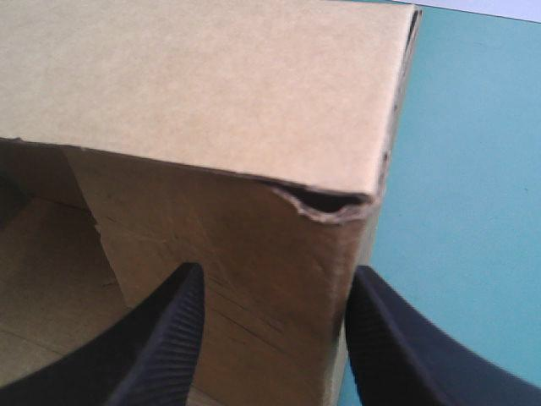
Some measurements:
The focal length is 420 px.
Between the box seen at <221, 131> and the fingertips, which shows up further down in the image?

The fingertips

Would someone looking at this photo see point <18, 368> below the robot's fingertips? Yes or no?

Yes

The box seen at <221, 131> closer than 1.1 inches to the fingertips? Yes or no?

No

